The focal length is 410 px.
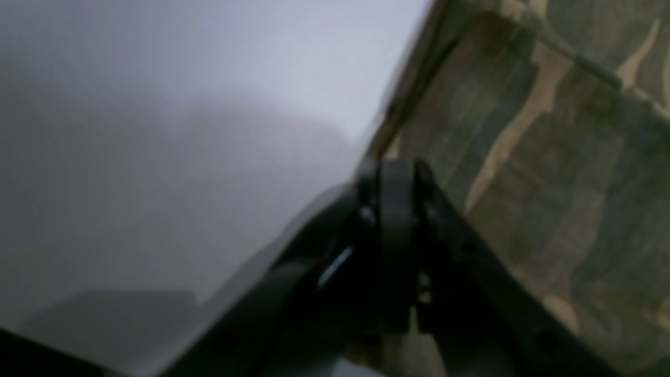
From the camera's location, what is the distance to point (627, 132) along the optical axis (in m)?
0.119

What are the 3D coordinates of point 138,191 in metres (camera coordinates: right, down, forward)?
(-0.061, 0.001, 0.137)

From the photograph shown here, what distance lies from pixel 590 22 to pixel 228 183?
5.15 inches

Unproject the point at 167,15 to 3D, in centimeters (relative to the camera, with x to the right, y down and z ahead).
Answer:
(-5.3, -5.6, 14.4)

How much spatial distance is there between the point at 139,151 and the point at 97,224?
2.6 centimetres

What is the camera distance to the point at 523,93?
4.89 inches

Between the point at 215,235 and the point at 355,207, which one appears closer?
the point at 355,207

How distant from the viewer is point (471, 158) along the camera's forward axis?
124 millimetres

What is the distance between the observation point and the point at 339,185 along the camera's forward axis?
0.426 ft

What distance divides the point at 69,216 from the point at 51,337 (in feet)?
0.122

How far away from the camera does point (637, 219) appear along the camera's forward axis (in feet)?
0.381

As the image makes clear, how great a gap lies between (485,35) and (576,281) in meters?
0.083

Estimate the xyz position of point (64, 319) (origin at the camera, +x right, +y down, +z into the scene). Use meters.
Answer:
(-0.082, 0.040, 0.134)

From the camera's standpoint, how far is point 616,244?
116 mm

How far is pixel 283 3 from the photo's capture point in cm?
14.0

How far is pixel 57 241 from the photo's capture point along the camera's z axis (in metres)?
0.137

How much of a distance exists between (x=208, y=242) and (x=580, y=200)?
11.8 centimetres

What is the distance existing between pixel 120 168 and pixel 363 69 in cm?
8.3

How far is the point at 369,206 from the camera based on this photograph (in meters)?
0.099
